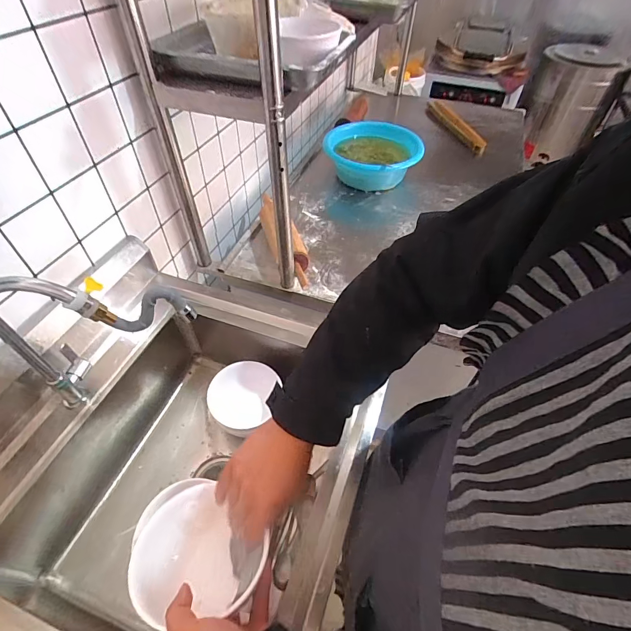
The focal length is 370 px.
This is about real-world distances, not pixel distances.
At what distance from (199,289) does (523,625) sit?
76.4 cm

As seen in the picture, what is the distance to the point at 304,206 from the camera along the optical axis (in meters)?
1.26

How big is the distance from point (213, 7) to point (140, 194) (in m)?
0.43

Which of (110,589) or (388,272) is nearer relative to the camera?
(388,272)

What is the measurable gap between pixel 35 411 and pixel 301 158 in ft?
4.55

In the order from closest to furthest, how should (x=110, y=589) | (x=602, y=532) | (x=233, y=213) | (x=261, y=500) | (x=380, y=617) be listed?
(x=602, y=532)
(x=380, y=617)
(x=261, y=500)
(x=110, y=589)
(x=233, y=213)

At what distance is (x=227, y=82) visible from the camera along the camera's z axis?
2.344ft

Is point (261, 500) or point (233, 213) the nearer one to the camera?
point (261, 500)

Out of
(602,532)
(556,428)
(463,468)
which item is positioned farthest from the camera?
(463,468)

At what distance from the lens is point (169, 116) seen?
0.75 meters

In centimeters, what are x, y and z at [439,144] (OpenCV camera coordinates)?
(54.4, -75.5, 160.9)

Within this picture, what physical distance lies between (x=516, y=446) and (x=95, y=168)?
0.79 meters

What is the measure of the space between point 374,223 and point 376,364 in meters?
0.89

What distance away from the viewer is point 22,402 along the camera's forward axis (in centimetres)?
61.9

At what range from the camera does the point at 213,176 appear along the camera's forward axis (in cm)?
106.4

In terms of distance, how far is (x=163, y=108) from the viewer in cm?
72.9

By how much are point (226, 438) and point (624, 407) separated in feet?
2.48

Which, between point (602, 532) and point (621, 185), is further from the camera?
point (621, 185)

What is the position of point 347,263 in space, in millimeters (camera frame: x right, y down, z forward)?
(94, -151, 1067)

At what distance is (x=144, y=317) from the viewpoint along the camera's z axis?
1.605 feet

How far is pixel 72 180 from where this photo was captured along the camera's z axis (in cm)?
64.1

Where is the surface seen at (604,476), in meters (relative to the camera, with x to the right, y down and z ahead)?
(0.129, 0.072, 0.163)

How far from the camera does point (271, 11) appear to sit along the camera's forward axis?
552mm
